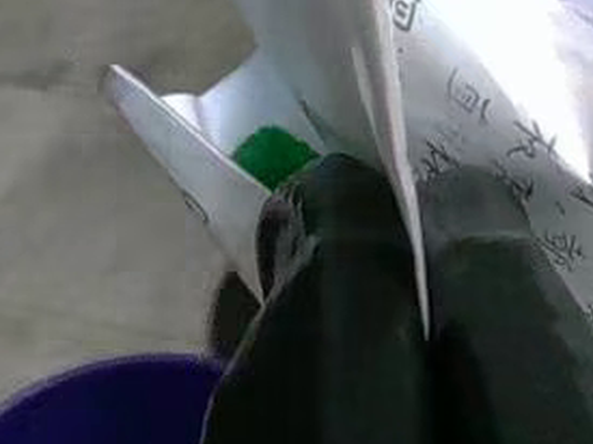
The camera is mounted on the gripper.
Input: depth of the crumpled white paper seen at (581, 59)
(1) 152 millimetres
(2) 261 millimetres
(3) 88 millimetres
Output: (3) 88 millimetres
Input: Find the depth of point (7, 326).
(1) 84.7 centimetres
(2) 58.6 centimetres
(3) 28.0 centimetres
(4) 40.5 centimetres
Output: (1) 84.7 centimetres
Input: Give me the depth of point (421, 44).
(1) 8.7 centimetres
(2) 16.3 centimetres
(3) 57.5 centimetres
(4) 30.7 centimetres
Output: (1) 8.7 centimetres
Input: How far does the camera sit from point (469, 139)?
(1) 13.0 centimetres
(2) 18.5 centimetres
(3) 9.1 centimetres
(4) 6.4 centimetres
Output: (3) 9.1 centimetres
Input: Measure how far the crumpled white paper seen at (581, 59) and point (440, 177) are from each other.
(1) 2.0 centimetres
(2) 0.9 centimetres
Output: (1) 2.0 centimetres
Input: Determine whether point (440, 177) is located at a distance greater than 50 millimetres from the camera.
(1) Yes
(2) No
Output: (1) Yes
